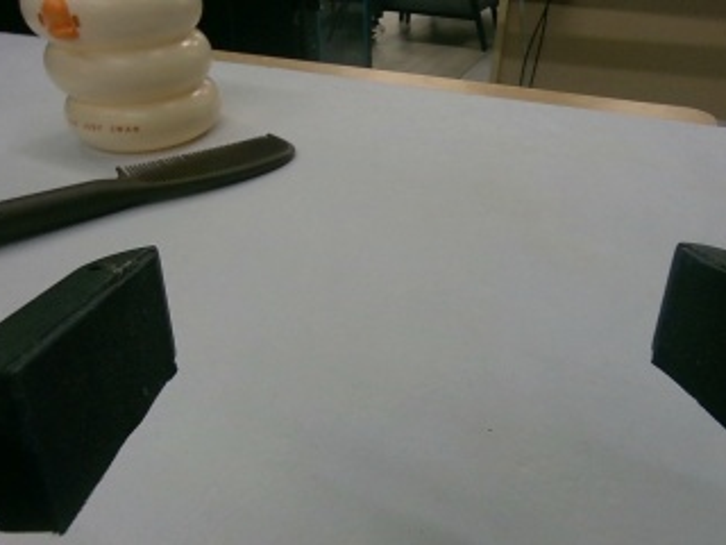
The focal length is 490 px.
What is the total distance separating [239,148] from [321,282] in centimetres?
14.2

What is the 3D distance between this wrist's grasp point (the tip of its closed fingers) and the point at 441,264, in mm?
122

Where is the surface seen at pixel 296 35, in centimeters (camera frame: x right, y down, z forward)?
(-21.7, -77.3, 160.6)

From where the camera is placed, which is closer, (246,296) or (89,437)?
(89,437)

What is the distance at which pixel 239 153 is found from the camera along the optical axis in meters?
0.314

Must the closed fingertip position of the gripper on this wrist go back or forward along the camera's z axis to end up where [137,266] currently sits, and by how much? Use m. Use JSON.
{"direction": "back", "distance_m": 0.030}

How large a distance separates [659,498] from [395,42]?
3.580m

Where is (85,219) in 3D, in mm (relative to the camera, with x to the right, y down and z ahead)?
(-149, -29, 268)

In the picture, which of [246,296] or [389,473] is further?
[246,296]

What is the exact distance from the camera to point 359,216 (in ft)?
0.872

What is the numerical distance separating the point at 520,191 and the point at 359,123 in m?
0.143

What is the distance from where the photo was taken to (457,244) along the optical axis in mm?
243

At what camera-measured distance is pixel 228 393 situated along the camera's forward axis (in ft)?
0.577

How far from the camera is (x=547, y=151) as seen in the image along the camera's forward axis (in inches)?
12.84

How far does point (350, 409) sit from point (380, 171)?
7.02 inches

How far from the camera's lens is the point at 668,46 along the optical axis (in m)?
1.212

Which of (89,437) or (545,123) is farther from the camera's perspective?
(545,123)

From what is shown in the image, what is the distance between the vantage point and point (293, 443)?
15.9 cm

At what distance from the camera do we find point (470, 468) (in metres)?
0.150

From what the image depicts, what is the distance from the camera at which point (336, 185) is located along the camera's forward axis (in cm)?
29.5

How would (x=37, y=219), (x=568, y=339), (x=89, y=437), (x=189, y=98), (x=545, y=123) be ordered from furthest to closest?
(x=545, y=123) > (x=189, y=98) > (x=37, y=219) > (x=568, y=339) > (x=89, y=437)

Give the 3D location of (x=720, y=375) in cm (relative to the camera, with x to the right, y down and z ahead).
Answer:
(5.8, 1.7, 7.8)

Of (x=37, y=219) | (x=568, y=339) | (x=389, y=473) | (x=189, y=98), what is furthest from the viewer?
(x=189, y=98)

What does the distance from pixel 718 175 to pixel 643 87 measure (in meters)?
1.208

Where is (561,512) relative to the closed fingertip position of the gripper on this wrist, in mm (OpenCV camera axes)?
(44, 62, 26)

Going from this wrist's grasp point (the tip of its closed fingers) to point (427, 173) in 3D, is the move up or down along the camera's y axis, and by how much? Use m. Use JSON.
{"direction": "up", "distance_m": 0.067}

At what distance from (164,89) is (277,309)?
0.624ft
